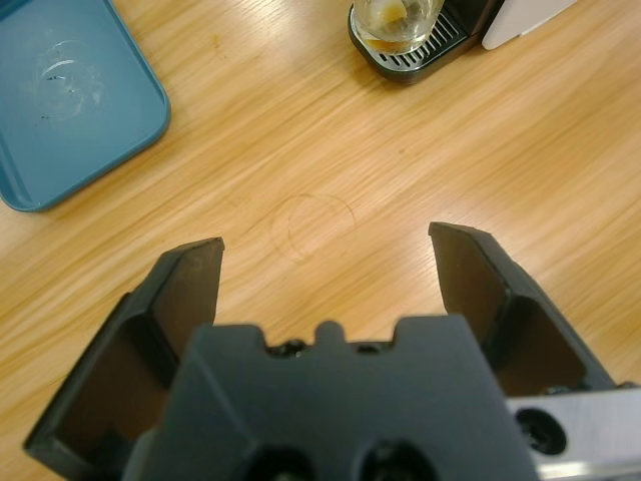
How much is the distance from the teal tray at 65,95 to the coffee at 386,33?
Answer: 29.4 cm
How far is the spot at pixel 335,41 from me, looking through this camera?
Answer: 27.2 cm
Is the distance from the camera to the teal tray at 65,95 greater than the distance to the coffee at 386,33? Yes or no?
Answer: Yes
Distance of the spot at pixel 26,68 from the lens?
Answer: 27.6 cm
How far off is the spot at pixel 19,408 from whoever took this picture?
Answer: 24.6 cm
